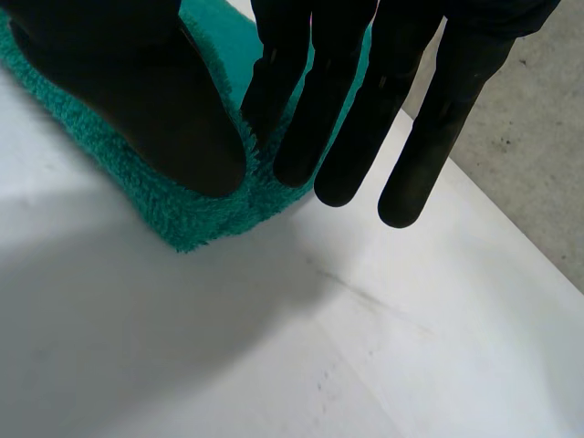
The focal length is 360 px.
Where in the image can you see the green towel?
(187, 229)

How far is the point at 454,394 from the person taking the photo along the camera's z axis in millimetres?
177

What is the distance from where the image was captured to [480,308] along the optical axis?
26.1 centimetres

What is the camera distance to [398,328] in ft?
0.61

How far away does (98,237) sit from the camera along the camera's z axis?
0.402 ft

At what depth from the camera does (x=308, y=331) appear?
0.15 m

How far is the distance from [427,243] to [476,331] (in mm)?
73

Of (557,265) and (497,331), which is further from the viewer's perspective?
(557,265)

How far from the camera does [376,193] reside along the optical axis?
0.28 meters

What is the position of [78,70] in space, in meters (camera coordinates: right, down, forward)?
(-0.039, -0.027, 0.066)

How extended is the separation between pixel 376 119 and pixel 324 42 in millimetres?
32

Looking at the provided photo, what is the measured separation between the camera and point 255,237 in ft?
0.54

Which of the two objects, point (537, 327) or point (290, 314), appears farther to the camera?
point (537, 327)

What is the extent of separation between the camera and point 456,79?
11.1 centimetres

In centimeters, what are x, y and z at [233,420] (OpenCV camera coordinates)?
(-1.7, 6.2, 10.9)

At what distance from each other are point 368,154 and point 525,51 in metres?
0.56

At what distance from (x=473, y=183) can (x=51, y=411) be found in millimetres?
625

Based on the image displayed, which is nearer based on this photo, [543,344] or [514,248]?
[543,344]
